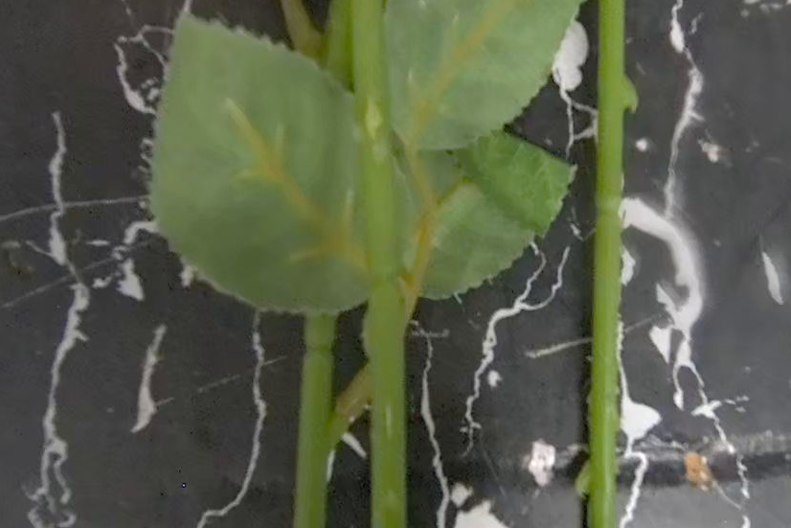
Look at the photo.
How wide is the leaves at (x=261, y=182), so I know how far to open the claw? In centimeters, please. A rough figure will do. It measures about 3 cm.
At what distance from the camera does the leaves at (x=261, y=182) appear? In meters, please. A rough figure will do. I'd say 0.09 m.
